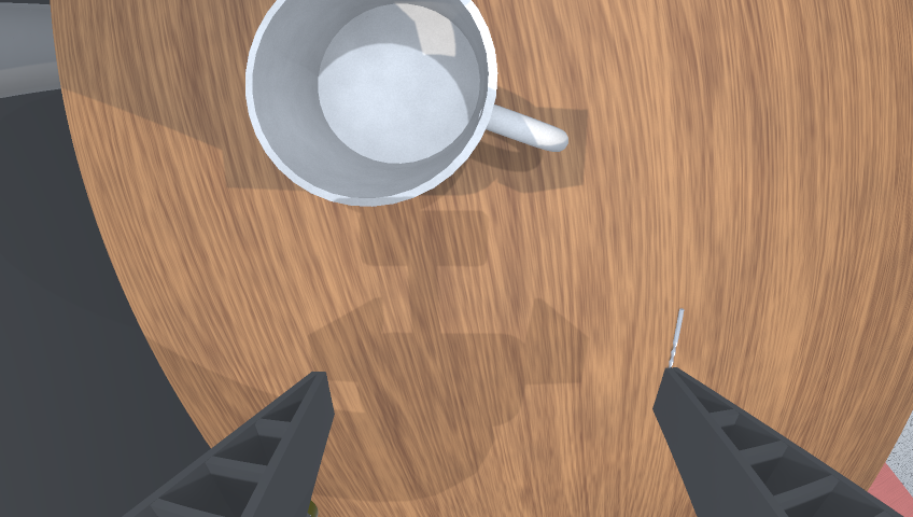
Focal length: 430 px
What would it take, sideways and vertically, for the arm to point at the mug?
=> 5.1 centimeters left, 6.8 centimeters up
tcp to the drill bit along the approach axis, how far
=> 14.4 centimeters
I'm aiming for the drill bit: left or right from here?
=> right
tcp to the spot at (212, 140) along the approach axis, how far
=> 14.9 centimeters
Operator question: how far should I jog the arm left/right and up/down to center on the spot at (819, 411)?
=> 35.3 centimeters right, 18.7 centimeters down
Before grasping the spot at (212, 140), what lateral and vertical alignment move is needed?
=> 15.5 centimeters left, 5.0 centimeters up
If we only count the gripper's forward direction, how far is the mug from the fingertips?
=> 14.4 centimeters
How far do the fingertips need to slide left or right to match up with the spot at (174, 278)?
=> 20.6 centimeters left
